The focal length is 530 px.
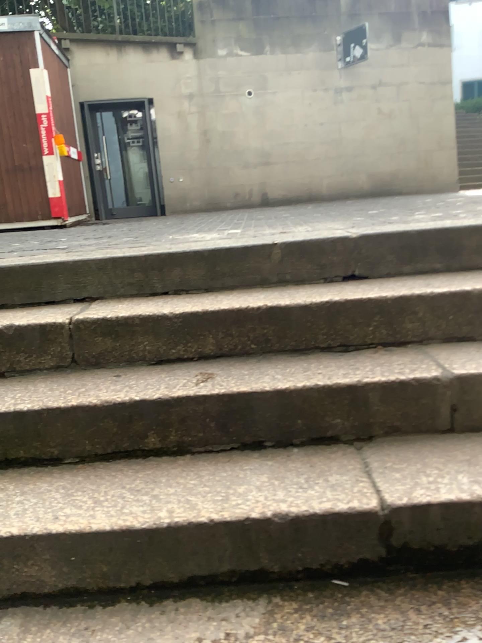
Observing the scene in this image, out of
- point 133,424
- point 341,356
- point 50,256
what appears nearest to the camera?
point 133,424

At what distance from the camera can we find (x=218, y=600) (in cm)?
115

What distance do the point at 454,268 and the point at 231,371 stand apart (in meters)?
0.94

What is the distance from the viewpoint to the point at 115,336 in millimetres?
1709

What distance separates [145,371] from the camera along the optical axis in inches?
64.5

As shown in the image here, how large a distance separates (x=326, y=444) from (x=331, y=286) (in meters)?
0.60

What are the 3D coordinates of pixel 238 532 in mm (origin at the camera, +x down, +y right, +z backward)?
(481, -3, -1174)

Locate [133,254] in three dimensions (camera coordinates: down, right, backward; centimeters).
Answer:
(-22, -39, -196)

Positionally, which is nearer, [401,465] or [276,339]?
[401,465]

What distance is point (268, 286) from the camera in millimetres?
1950

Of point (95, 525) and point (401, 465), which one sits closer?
point (95, 525)

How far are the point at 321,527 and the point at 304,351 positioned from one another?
25.9 inches

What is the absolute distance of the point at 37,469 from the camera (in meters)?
1.43

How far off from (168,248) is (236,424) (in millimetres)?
807

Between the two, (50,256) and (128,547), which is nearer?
(128,547)

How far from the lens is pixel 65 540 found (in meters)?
1.17

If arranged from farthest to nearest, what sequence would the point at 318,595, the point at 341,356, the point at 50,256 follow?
1. the point at 50,256
2. the point at 341,356
3. the point at 318,595

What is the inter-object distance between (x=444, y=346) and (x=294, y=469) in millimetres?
664

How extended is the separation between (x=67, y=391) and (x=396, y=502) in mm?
915

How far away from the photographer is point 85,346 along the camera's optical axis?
171cm

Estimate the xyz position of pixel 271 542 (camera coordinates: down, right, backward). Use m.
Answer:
(0.51, 0.07, -1.18)

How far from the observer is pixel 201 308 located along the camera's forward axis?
67.5 inches

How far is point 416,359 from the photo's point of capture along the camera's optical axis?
1.57 meters
